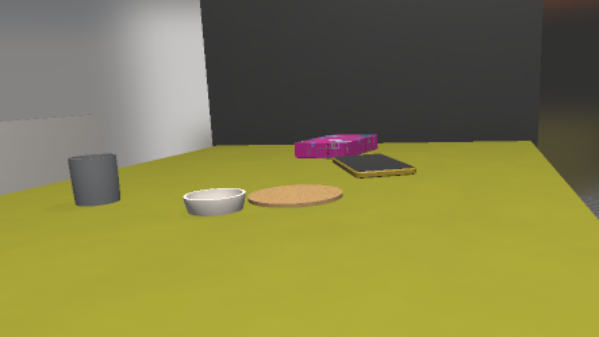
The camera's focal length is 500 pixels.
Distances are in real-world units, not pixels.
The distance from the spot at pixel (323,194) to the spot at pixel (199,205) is 124 mm.
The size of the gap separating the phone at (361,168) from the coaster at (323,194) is 70 mm.
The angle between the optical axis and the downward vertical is 82°.
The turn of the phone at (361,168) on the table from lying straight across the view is 83°.
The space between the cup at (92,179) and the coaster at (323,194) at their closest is 142 mm.
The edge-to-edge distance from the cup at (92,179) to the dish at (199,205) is 102 mm.
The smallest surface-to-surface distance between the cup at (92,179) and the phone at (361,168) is 266 mm.
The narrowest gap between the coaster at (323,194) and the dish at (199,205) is 9 mm.
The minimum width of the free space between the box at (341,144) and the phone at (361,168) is 22 mm.
